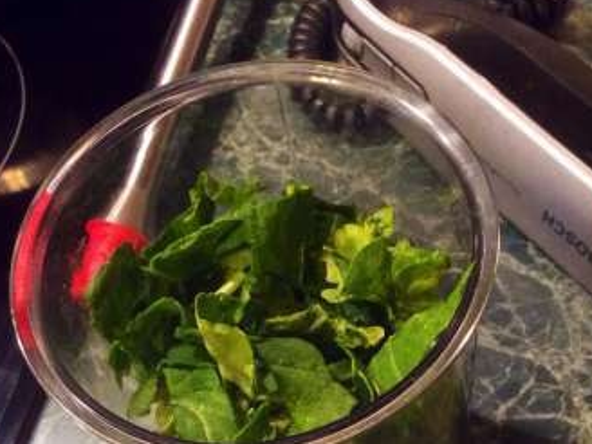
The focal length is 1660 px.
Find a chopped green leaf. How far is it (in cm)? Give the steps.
Location: (414, 340)
Endpoints: (374, 385), (471, 269)
Size in pixels = sqrt((471 - 374)**2 + (385 - 269)**2) = 151 px
Physical size ~ 4.9 cm
Distance = focal length * physical size / size in pixels = 1660 * 4.9 / 151 = 53.9 cm
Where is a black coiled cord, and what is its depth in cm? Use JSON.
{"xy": [323, 47], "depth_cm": 74.6}
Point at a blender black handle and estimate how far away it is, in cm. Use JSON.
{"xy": [549, 107], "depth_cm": 65.3}
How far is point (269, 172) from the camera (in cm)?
67.7
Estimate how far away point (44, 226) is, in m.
0.589
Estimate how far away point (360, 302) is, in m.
0.555
